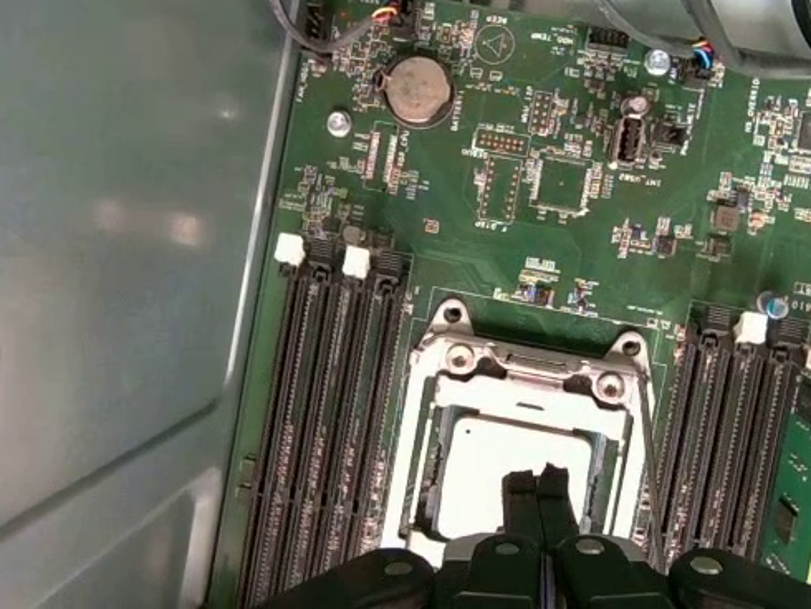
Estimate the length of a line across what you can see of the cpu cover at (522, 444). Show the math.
Physical size ≈ 7.7 cm
Edge pixels: (401, 423), (647, 466)
Apparent size = √((647 - 401)² + (466 - 423)²) = 250 px
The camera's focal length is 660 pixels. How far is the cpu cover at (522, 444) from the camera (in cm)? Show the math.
Depth = focal length × physical size / apparent size = 660 × 7.7 / 250 = 20.3 cm
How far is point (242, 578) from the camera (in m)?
0.210
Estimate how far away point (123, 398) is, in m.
0.148
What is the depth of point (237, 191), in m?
0.189
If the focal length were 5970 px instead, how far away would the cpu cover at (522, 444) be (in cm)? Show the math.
Depth = focal length × physical size / apparent size = 5970 × 7.7 / 250 = 183.9 cm
